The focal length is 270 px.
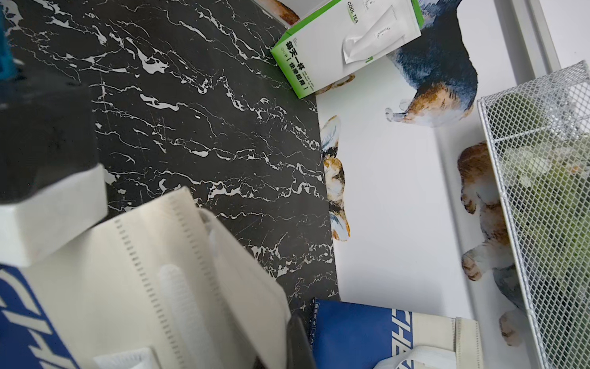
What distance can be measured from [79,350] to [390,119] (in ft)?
1.984

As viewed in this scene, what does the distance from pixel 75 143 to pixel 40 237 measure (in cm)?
2.6

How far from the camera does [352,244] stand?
0.626 meters

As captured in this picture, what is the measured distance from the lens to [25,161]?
0.215ft

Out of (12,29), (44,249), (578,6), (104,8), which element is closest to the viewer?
(44,249)

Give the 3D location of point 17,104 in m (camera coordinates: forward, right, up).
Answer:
(0.061, -0.066, 0.018)

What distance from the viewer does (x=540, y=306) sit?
13.16 inches

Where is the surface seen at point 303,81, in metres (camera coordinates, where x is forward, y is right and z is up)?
(0.584, 0.017, 0.212)

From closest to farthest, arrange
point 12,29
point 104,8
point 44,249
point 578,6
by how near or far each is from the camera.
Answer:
point 44,249
point 12,29
point 104,8
point 578,6

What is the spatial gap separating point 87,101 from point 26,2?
0.323 metres

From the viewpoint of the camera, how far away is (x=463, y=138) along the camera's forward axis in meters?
0.505

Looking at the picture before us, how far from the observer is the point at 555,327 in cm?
32.6

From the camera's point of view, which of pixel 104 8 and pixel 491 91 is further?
pixel 491 91

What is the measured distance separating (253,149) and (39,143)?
0.410m

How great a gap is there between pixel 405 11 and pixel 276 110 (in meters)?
0.280

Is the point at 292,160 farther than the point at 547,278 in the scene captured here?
Yes

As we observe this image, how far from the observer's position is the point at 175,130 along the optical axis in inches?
14.42

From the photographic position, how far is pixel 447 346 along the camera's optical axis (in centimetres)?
39.5

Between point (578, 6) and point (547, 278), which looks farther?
point (578, 6)

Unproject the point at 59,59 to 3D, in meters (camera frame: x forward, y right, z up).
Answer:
(0.277, -0.255, 0.126)

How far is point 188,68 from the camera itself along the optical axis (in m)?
0.400

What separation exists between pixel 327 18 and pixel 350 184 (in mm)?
333

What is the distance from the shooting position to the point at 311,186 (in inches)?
23.35
